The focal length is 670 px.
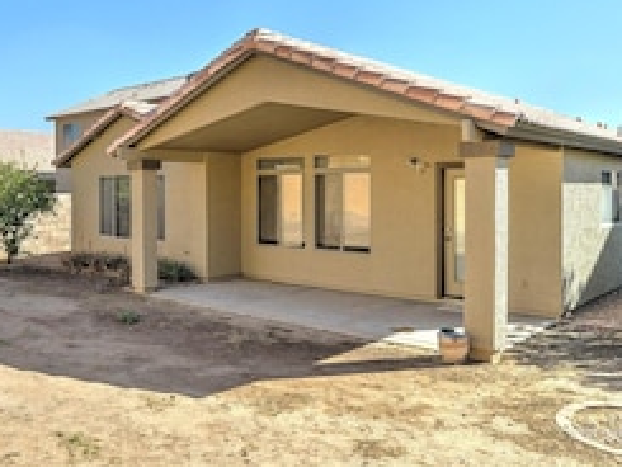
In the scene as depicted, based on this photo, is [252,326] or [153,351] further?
[252,326]

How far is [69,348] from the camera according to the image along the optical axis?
902 centimetres

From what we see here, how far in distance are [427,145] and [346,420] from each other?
722 cm

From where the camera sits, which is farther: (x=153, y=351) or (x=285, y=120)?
(x=285, y=120)

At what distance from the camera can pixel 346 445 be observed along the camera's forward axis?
6.05 meters

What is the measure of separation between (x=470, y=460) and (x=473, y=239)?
3.90 metres

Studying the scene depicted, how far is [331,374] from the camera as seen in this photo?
8349mm

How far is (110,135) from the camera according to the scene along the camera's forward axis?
55.9ft

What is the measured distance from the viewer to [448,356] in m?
9.11

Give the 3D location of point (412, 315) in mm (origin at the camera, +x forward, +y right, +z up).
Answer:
(11780, 1562, -1333)

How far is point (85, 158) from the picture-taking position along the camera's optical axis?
58.0 feet

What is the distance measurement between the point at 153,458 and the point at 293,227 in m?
9.67

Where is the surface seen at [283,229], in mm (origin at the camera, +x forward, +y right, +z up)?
(15058, -743, 122)

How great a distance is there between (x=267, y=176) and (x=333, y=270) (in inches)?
106

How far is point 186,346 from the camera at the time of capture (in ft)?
31.2

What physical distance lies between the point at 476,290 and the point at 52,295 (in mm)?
8592

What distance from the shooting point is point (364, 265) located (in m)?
13.8

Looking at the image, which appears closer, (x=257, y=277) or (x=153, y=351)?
(x=153, y=351)

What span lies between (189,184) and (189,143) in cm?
194

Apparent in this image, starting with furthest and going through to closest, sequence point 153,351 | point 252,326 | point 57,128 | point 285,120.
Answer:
point 57,128
point 285,120
point 252,326
point 153,351

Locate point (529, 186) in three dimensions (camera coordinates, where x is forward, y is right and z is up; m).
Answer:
(12.21, 3.57, 0.86)

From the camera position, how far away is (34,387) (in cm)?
719

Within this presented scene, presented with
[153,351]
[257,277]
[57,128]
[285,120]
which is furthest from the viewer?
[57,128]
